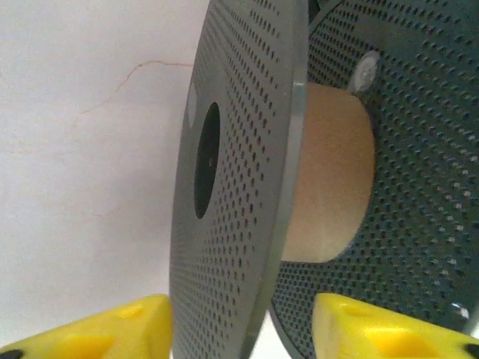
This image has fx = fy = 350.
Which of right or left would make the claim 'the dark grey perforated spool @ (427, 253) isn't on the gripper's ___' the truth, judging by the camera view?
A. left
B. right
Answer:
A
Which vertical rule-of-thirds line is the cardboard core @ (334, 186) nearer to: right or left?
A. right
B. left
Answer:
A
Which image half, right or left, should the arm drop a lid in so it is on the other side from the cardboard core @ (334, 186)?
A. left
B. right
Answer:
A
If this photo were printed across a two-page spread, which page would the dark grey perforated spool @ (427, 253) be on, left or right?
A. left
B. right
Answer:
B
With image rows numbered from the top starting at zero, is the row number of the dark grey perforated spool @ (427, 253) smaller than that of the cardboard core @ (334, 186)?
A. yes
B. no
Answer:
B
